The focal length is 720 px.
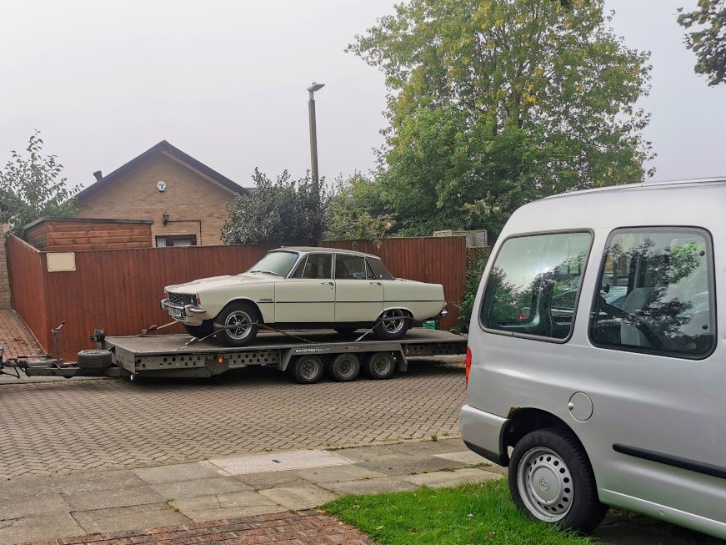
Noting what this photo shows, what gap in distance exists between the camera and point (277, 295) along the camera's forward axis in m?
11.5

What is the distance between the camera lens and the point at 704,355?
11.9 feet

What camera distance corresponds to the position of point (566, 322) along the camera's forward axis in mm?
4481

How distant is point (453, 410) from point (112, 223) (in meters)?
8.55

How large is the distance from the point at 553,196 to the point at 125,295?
1025 centimetres

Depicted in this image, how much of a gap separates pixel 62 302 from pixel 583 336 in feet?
35.6

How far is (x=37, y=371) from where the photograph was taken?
10.3 meters

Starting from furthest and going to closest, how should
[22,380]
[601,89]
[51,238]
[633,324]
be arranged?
1. [601,89]
2. [51,238]
3. [22,380]
4. [633,324]

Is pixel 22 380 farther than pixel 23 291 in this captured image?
No

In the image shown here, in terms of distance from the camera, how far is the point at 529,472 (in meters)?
4.66

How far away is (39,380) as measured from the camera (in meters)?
11.3

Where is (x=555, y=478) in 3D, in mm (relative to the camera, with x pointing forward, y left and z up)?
(4452, -1177, -1260)

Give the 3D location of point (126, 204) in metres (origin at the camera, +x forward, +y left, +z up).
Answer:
(23.59, 7.80, 2.23)

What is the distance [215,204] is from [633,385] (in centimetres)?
2174

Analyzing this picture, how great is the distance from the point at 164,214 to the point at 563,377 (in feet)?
68.9

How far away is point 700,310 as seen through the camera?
372 cm

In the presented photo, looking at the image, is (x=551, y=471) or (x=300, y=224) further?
(x=300, y=224)

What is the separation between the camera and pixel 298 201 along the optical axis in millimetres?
14938

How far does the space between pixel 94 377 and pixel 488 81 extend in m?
19.9

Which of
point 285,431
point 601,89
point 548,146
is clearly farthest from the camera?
point 601,89

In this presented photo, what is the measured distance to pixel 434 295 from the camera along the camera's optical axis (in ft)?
42.3

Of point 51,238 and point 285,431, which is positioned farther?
point 51,238

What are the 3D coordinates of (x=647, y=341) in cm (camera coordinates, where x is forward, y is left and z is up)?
(396, -154, -38)
